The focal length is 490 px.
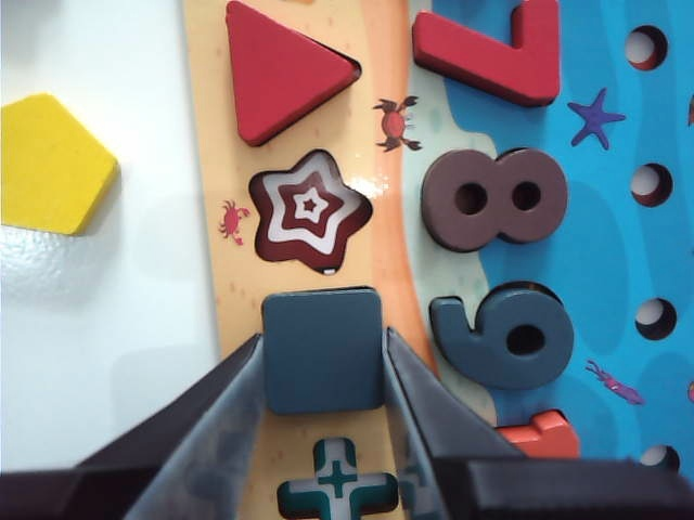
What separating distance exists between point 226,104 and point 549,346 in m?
0.109

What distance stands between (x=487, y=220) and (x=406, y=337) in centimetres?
4.0

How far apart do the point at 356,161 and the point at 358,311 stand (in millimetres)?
41

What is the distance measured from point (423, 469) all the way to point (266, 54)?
0.103 meters

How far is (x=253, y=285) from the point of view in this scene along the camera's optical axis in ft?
0.454

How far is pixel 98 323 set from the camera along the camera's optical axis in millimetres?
136

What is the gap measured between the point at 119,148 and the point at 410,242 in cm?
8.3

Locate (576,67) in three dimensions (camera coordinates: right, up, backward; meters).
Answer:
(0.061, 0.052, -0.135)

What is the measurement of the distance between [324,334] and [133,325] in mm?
55

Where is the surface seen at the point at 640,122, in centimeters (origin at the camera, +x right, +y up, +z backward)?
(8.0, 3.8, -13.8)

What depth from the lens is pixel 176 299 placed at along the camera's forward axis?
140 mm

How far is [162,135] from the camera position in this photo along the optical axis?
5.37 inches

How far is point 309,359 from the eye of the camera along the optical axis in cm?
12.8

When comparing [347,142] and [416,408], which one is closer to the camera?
[416,408]

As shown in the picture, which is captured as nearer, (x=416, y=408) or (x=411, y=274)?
(x=416, y=408)

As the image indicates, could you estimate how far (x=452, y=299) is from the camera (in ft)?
0.444

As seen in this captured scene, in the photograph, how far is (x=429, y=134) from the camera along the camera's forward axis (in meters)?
0.135

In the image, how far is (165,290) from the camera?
139 millimetres

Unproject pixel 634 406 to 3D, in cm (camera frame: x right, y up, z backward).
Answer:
(8.2, -4.3, -14.4)

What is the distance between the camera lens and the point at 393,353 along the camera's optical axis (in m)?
0.110

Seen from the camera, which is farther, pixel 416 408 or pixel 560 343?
pixel 560 343
